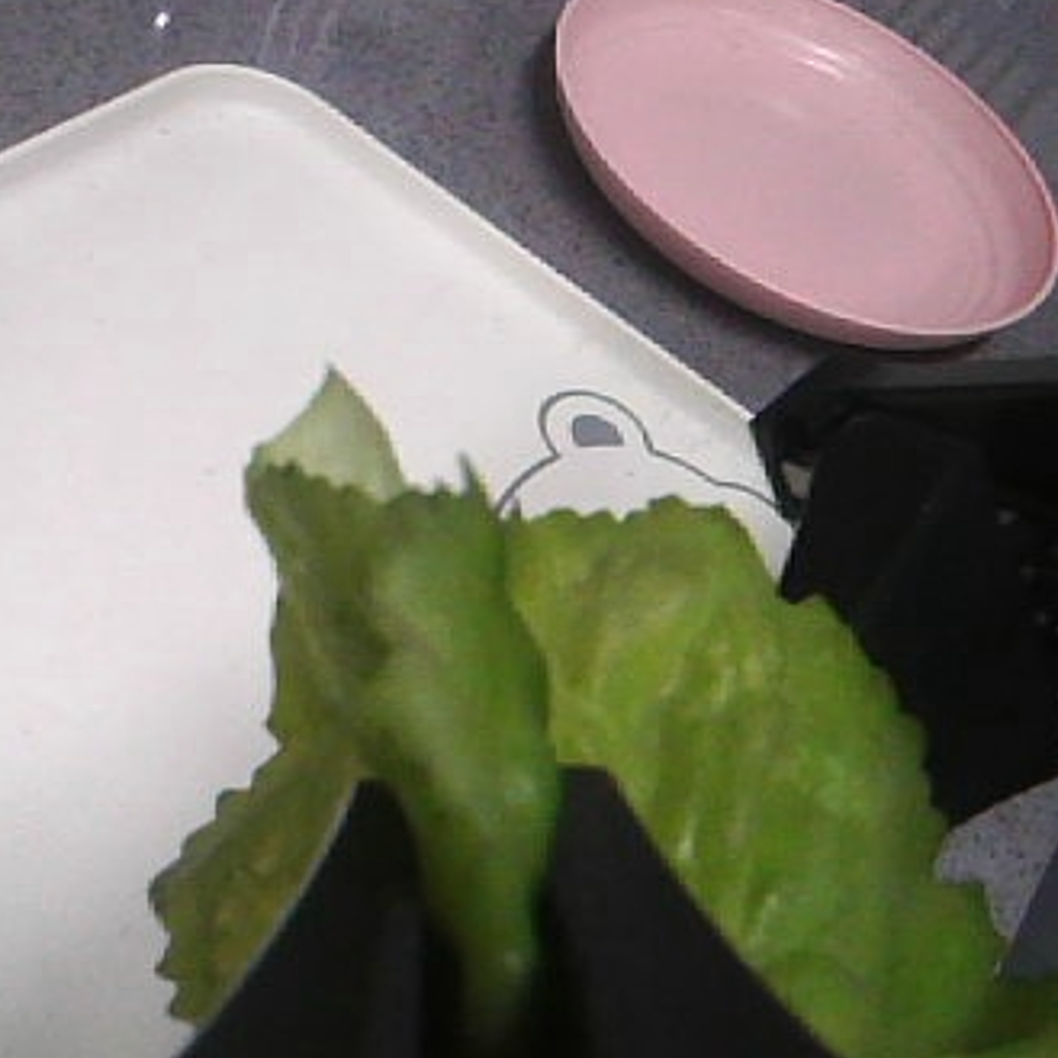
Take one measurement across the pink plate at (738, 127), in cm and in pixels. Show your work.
Actual size ≈ 19.3 cm
Opposite edges: (558, 37), (1050, 283)
Size in pixels = sqrt((1050 - 558)^2 + (283 - 37)^2) = 550 px
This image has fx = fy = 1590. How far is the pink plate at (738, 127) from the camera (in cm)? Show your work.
Distance from the camera = focal length * actual size / size in pixels = 1590 * 19.3 / 550 = 55.8 cm
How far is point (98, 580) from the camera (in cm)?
37.5
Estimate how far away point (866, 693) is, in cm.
15.4
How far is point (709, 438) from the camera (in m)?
0.475
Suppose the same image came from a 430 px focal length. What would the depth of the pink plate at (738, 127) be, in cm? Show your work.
Distance from the camera = focal length * actual size / size in pixels = 430 * 19.3 / 550 = 15.1 cm
